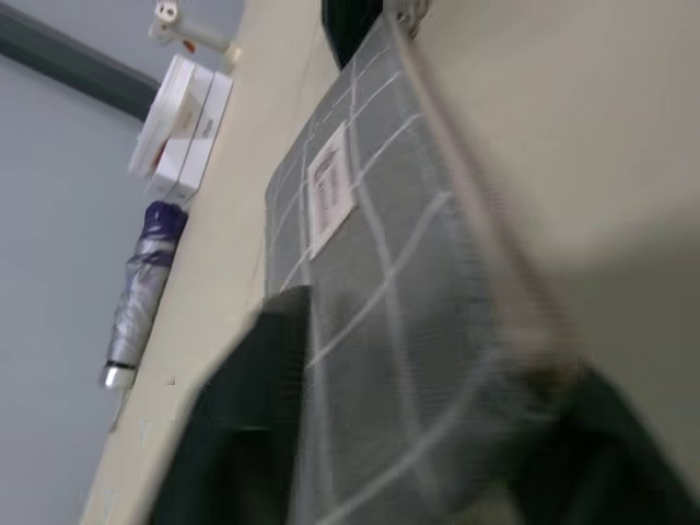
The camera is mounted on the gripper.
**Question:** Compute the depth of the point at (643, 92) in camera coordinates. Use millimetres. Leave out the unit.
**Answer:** 85

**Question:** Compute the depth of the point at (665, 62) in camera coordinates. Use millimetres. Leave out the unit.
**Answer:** 84

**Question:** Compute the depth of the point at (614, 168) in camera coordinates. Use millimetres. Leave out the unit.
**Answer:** 85

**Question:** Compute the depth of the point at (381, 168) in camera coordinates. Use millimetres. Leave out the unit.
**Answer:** 130

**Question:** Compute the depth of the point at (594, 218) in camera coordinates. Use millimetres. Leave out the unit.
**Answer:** 85

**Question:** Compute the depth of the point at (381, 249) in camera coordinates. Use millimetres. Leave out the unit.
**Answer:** 113

